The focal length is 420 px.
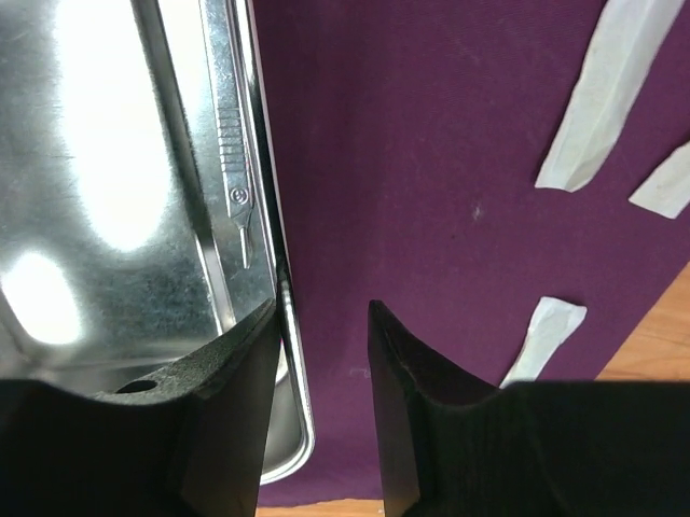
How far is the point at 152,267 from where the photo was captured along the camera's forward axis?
164 mm

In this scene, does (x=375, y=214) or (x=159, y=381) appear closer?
(x=159, y=381)

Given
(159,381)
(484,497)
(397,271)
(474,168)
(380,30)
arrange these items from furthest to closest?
(397,271)
(474,168)
(380,30)
(159,381)
(484,497)

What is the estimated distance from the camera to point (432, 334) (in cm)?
19.6

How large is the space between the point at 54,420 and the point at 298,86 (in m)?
0.121

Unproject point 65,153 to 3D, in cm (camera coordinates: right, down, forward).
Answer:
(-9.3, -3.4, 13.9)

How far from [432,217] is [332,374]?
9.3 centimetres

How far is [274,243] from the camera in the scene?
0.143 metres

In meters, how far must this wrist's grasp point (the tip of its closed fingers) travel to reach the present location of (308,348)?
0.052

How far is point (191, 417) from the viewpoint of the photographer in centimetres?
6.1

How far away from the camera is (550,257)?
179mm

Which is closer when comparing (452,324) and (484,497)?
(484,497)

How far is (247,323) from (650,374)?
230 mm

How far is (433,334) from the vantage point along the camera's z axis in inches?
7.73

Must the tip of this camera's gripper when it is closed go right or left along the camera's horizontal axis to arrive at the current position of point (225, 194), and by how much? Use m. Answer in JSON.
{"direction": "left", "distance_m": 0.035}

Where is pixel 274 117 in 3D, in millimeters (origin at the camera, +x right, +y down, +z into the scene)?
(-23, -46, 140)

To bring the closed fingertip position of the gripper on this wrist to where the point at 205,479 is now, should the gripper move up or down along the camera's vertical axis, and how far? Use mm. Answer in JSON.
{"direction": "down", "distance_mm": 17}

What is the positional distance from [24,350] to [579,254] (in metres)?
0.244

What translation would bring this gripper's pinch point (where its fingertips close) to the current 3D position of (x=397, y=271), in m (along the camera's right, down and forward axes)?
(0.030, -0.013, 0.027)

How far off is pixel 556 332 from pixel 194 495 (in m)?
0.183

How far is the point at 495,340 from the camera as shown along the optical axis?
0.202 m

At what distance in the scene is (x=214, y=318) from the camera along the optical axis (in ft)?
0.585

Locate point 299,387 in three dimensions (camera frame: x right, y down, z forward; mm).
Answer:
(-17, 52, 166)

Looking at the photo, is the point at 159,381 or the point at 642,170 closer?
the point at 159,381

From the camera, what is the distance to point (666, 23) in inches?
5.23

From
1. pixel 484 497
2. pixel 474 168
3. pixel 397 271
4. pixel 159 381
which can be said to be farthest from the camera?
pixel 397 271
